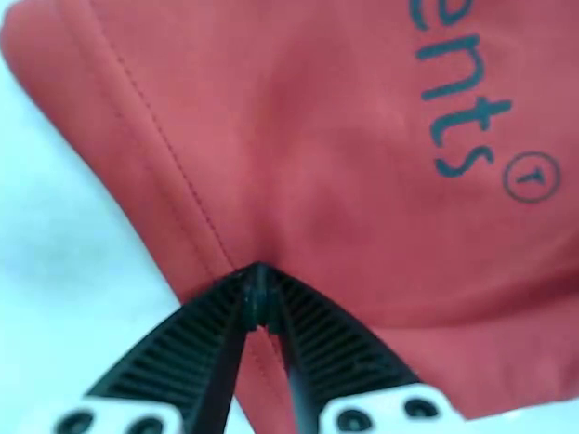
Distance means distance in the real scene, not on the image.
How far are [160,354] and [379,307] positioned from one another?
75mm

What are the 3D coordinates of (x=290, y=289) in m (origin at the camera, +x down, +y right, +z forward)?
(0.020, 0.000, 0.115)

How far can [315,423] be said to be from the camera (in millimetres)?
78

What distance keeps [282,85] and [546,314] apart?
4.66 inches

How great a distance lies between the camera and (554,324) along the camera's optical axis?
146 millimetres

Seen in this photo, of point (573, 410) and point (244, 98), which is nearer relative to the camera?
point (244, 98)

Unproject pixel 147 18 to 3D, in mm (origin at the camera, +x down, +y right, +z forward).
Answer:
(-47, -34, 100)

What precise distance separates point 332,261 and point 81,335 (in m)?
0.081

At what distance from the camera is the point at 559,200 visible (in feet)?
0.432

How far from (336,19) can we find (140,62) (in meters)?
0.051

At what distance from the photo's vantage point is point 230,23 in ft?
0.343

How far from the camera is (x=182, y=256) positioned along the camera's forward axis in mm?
120

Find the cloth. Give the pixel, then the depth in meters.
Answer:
[343, 150], 0.120 meters

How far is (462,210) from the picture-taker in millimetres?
131

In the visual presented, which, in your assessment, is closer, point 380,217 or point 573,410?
point 380,217

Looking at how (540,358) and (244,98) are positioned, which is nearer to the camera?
(244,98)

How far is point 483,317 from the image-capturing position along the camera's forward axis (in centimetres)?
14.5

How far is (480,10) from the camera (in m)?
0.113
